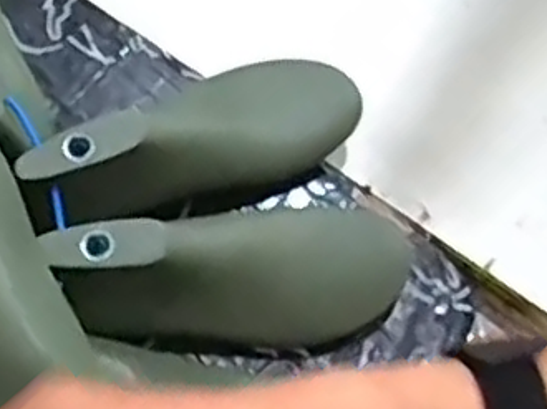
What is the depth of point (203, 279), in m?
0.449
